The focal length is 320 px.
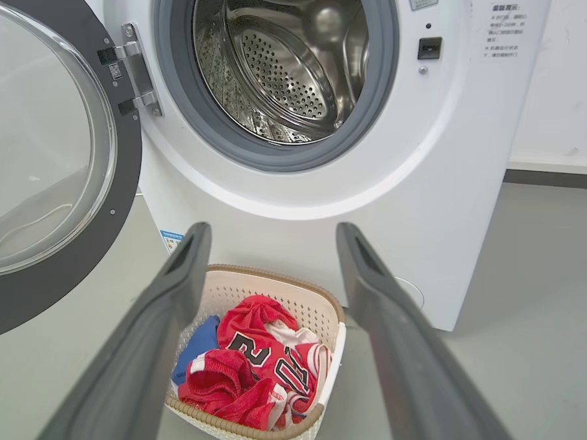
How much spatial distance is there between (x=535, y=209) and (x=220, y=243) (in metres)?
0.822

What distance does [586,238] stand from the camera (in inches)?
30.45

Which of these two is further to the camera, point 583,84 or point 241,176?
point 583,84

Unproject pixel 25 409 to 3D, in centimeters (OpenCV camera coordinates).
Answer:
(-50.4, 36.1, 54.9)

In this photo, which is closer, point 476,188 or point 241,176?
point 476,188

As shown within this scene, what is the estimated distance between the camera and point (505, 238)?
80.6 centimetres

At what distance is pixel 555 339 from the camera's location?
58.7cm

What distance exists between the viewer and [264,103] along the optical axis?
0.850 meters

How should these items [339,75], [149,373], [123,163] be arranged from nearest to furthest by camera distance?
[149,373]
[123,163]
[339,75]

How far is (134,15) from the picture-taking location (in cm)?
43.9

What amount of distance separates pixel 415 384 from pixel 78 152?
53.5 cm

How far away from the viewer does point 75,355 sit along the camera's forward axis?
63.7 cm

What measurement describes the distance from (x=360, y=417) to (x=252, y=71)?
795 mm

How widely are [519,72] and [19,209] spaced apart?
0.633 meters

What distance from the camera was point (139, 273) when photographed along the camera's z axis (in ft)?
2.693

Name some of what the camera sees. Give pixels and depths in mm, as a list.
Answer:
- metal hinge [134, 68]: 472 mm

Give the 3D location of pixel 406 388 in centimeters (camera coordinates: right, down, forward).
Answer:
(2.2, 3.3, 6.5)

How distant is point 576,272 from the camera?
2.296 ft
